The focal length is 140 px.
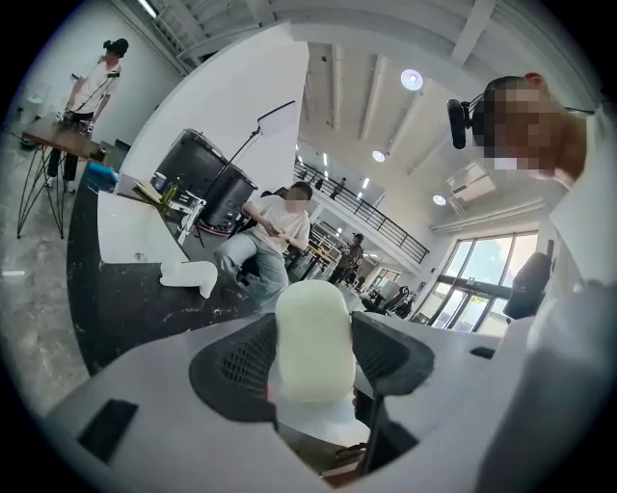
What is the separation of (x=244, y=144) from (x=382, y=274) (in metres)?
7.40

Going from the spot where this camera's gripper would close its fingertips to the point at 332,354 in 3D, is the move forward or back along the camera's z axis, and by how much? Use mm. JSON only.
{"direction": "back", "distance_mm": 20}

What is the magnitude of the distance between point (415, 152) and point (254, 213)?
21.361 ft

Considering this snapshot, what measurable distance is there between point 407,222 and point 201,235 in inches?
295.73

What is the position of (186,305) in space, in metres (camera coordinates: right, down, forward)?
(-0.310, 0.154, 0.284)

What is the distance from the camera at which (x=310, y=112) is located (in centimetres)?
533.6

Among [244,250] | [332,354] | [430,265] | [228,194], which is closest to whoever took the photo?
[332,354]

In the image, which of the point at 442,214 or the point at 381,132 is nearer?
the point at 381,132

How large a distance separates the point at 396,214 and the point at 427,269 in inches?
112.39

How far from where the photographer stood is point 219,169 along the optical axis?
1.40m

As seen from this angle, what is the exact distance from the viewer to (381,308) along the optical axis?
7.699 feet

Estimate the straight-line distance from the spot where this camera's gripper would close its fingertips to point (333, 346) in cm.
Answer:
2.8

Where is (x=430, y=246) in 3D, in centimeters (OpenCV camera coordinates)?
(564.9, 11.9, 571.4)

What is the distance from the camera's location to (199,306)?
313 millimetres

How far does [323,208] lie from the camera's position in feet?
19.72

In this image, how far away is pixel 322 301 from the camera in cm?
9.9

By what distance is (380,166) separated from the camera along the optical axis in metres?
5.88

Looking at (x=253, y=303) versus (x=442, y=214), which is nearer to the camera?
(x=253, y=303)

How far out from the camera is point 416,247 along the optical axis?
18.997 feet

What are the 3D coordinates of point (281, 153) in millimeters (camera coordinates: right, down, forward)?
(-697, -2179, 3116)

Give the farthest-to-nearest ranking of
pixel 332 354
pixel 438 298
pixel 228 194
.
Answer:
1. pixel 438 298
2. pixel 228 194
3. pixel 332 354

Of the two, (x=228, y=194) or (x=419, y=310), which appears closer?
(x=228, y=194)

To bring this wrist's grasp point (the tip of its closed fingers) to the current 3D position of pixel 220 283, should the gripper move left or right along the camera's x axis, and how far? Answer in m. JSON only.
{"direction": "left", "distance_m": 0.327}

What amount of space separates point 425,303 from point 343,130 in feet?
26.25

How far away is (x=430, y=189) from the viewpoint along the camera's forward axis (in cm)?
505.4

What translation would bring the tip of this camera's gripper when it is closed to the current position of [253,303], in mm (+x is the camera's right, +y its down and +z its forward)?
(-216, 163, 379)

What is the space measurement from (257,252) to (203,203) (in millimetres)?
679
